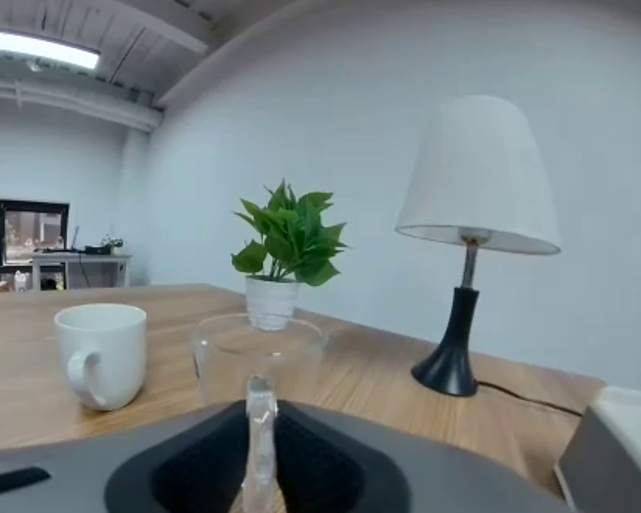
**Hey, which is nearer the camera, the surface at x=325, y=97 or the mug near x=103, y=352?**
mug near x=103, y=352

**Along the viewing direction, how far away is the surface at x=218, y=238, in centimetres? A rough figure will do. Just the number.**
158

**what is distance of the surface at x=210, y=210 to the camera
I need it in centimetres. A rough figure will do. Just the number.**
164

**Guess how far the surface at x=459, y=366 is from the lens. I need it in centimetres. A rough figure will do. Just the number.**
29

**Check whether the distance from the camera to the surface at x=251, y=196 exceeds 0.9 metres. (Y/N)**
Y

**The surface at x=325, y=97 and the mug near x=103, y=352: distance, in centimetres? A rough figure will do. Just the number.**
143

